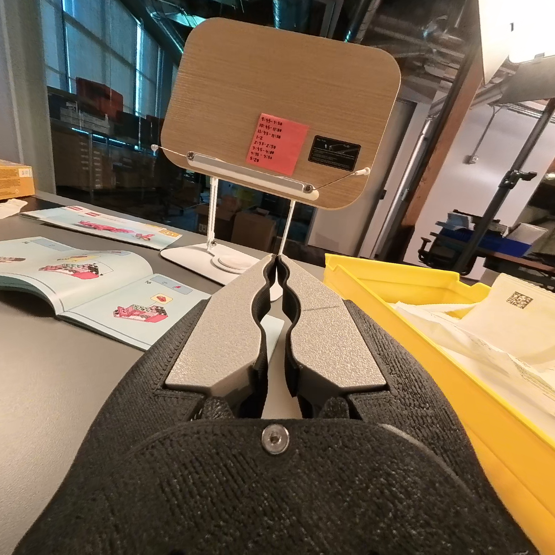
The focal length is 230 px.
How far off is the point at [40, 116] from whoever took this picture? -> 8.3 feet
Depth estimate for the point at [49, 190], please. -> 9.2 feet
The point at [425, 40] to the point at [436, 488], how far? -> 11.7 feet
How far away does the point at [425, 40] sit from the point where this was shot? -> 7.5 feet
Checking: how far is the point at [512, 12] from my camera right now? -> 1.5 feet
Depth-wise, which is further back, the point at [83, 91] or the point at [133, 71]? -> the point at [133, 71]
